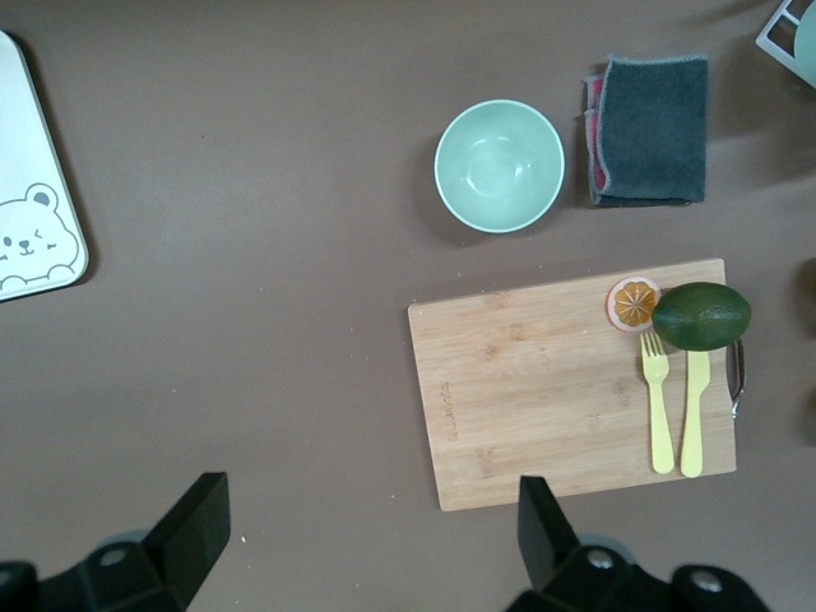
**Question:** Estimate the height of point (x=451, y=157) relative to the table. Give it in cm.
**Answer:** ~3.1 centimetres

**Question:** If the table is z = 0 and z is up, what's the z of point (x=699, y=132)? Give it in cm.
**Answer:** ~1.6 centimetres

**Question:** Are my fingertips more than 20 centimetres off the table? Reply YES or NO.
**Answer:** YES

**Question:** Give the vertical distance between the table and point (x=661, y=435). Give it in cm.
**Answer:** ~1.8 centimetres

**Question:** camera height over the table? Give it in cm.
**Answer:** ~52.5 centimetres

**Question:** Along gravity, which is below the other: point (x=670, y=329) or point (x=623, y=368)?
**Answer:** point (x=623, y=368)

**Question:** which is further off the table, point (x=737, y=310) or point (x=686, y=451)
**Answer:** point (x=737, y=310)

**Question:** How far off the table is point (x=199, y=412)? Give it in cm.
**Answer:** ~0.0 centimetres

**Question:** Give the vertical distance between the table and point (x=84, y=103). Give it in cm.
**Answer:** ~0.0 centimetres

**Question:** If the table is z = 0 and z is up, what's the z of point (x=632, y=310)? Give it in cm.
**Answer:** ~2.0 centimetres

